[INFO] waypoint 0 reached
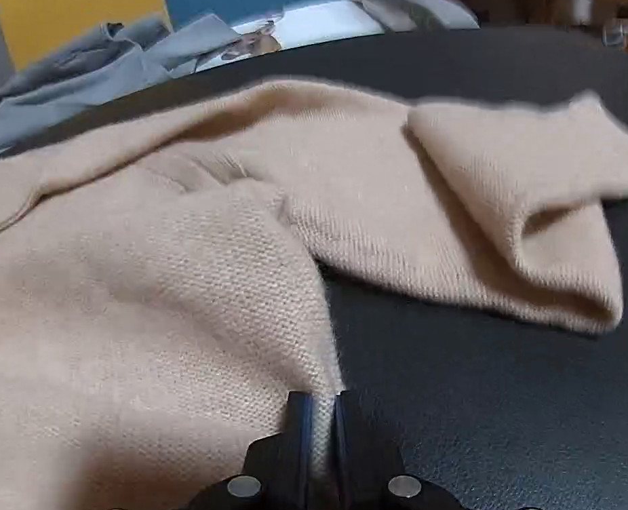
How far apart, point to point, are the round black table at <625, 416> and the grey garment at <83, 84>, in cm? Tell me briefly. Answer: Estimated: 86.4 centimetres.
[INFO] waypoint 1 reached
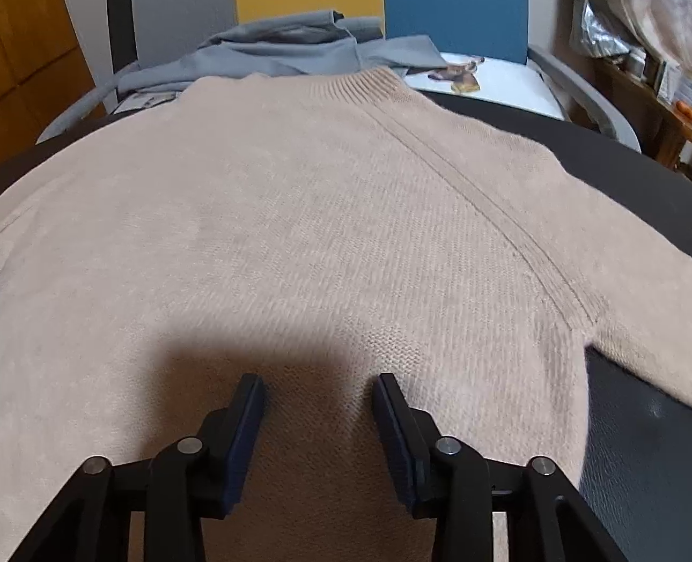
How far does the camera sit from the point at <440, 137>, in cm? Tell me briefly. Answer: About 22.6 centimetres.
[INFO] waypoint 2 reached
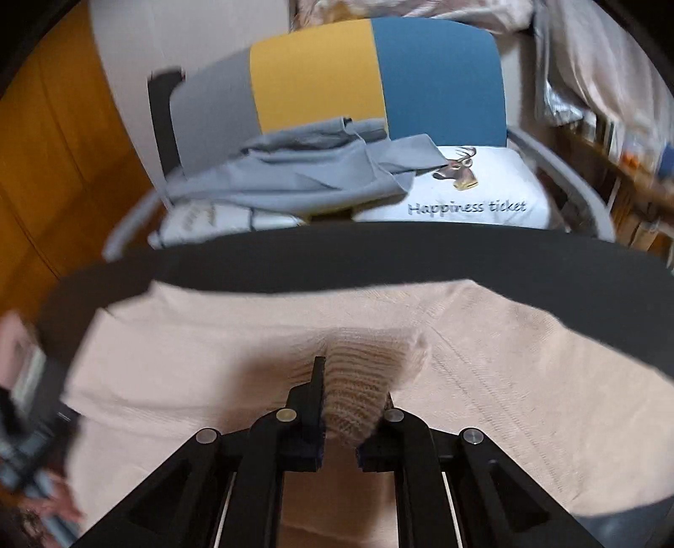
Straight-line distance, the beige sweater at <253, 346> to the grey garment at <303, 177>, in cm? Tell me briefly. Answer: 46.1 centimetres
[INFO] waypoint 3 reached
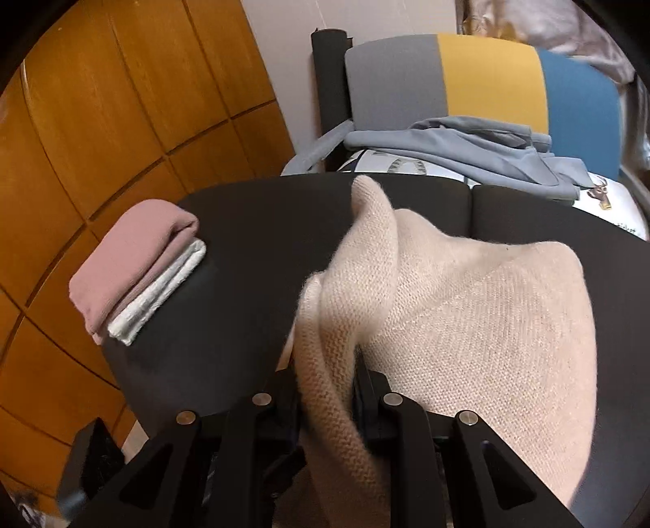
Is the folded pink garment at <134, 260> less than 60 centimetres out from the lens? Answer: Yep.
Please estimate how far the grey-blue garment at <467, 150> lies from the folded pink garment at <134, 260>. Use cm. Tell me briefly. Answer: They're about 80.1 centimetres apart.
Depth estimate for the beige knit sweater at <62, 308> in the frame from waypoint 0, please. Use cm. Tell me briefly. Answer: Close to 15.6 centimetres.
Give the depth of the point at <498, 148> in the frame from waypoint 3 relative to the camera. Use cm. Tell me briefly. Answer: Close to 51.9 centimetres.
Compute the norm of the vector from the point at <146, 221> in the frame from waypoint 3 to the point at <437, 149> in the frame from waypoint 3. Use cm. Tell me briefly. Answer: Approximately 72.0 centimetres.
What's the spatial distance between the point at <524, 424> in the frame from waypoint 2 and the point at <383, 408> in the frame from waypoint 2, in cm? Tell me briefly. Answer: That's roughly 12.7 centimetres.
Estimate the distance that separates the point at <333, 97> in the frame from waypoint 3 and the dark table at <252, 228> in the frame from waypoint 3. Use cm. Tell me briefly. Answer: Looks like 83.3 centimetres.
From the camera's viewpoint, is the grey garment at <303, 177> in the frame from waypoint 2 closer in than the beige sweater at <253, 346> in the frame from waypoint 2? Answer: Nope.
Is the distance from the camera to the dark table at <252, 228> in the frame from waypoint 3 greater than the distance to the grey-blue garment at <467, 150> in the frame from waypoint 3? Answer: Nope.
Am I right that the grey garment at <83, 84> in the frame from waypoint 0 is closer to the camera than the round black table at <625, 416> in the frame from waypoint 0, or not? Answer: Nope.
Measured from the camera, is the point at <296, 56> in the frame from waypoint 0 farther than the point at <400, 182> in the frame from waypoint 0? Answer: Yep.
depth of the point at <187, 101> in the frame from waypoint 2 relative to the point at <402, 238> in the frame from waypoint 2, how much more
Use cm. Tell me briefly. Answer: 33.7 centimetres.
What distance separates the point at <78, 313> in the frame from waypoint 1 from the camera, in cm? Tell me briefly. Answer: I'd estimate 13.7 centimetres.
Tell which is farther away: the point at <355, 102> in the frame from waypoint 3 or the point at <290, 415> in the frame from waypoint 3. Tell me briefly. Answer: It would be the point at <355, 102> in the frame from waypoint 3.
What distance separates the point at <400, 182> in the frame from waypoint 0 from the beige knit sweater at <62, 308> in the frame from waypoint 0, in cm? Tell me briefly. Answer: Best guess: 16.3 centimetres.
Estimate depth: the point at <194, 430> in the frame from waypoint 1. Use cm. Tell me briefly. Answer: Roughly 10.8 centimetres from the viewpoint.
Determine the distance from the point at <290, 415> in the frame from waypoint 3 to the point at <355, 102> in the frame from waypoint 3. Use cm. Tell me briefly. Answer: roughly 103.8 centimetres
